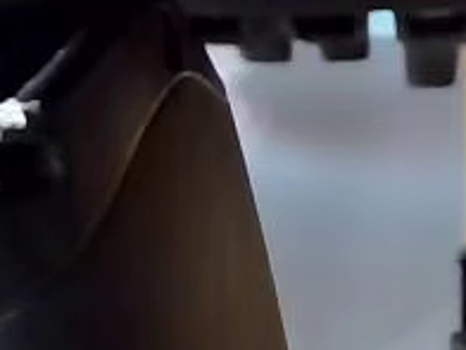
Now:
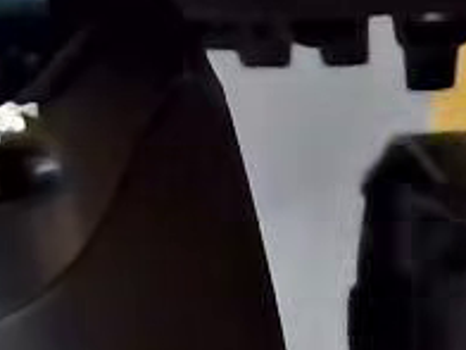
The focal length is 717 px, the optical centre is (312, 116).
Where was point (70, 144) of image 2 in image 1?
on the gripper
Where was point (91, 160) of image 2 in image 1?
on the gripper
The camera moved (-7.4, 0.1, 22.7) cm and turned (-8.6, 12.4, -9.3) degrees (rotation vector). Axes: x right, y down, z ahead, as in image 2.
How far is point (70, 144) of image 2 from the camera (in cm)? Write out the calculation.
Match in image 1: it moves with the camera, so can't triangulate
Depth ~ 5.4 cm
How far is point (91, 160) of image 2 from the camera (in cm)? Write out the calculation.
Match in image 1: it moves with the camera, so can't triangulate
Depth ~ 5.6 cm
